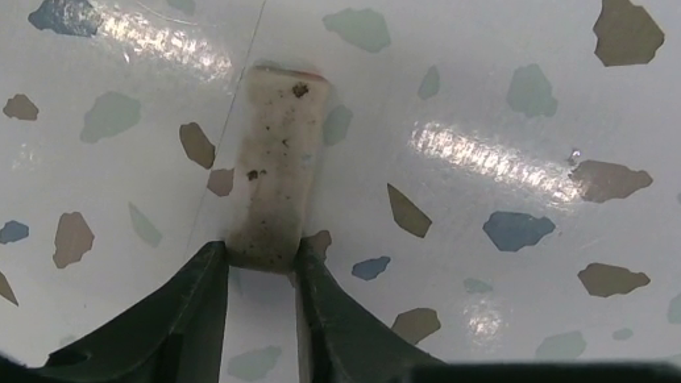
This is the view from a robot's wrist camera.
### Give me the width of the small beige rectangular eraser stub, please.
0.020 m

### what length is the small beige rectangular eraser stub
0.055 m

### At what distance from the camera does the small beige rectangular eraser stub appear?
0.131 m

